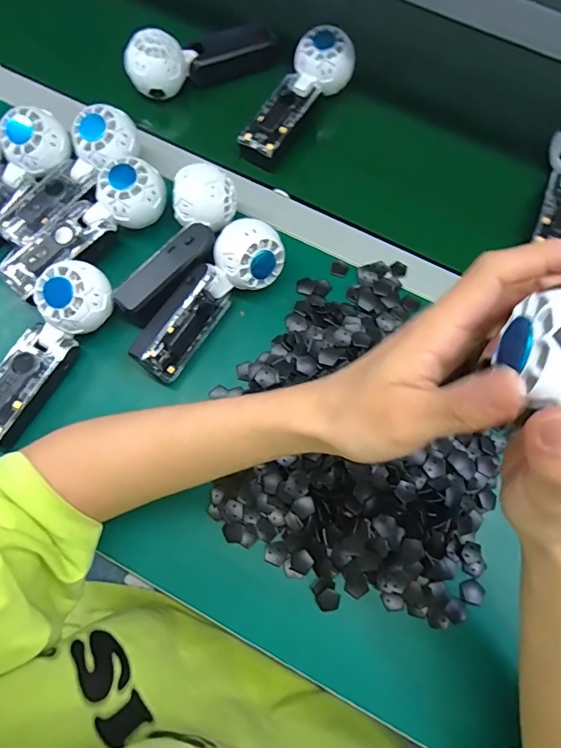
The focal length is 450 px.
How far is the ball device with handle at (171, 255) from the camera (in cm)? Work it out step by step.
Endpoints: (218, 168), (135, 325)
Physical size ≈ 16.6 cm
Apparent size = √((218 − 135)² + (325 − 168)²) = 178 px
Distance = focal length × physical size / apparent size = 450 × 16.6 / 178 = 42.0 cm
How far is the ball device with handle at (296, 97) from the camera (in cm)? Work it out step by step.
Endpoints: (343, 30), (256, 165)
Physical size ≈ 17.6 cm
Apparent size = √((343 − 256)² + (165 − 30)²) = 161 px
Distance = focal length × physical size / apparent size = 450 × 17.6 / 161 = 49.2 cm
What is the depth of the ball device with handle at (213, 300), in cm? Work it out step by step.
Endpoints: (275, 231), (141, 366)
Physical size ≈ 17.4 cm
Apparent size = √((275 − 141)² + (366 − 231)²) = 190 px
Distance = focal length × physical size / apparent size = 450 × 17.4 / 190 = 41.2 cm
